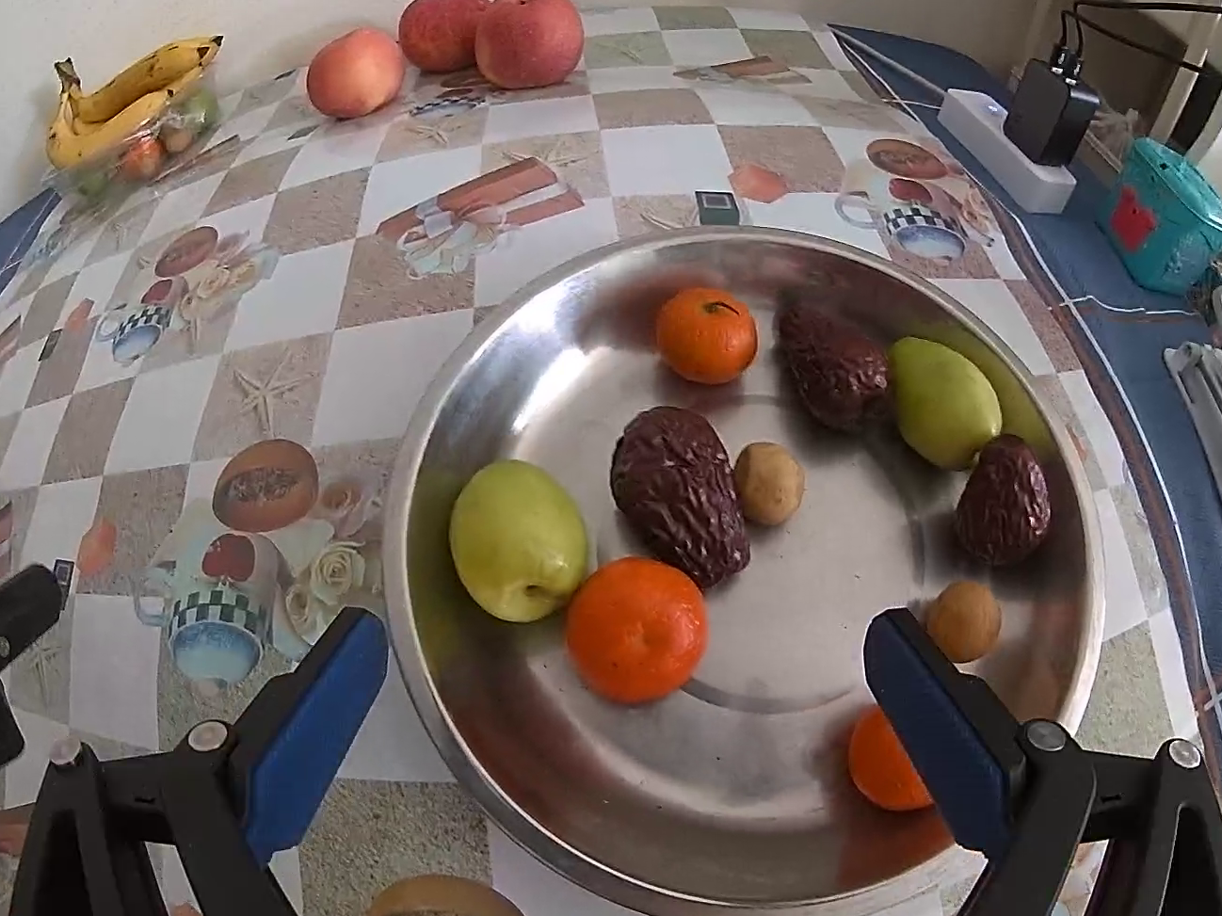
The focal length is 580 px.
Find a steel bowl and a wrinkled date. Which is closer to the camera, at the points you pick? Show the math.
Steel bowl: at (715, 807), depth ≈ 14.4 cm
Wrinkled date: at (668, 475), depth ≈ 16.5 cm
Compare the depths: 14.4 < 16.5
Answer: steel bowl
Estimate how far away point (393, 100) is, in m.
0.351
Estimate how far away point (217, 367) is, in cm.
22.8
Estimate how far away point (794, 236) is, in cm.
21.3
